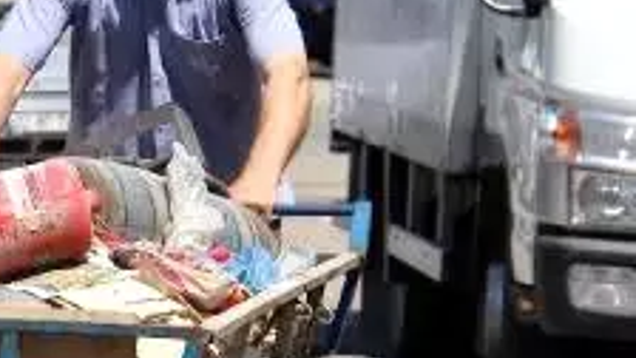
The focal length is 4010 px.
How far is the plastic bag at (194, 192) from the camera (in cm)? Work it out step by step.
Endpoints: (181, 143), (180, 251)
Physical span ≈ 19.5 cm
Apparent span = sqrt((181 - 180)^2 + (251 - 143)^2) = 108 px
Distance from the camera = focal length * physical span / apparent span = 4010 * 19.5 / 108 = 724.0 cm
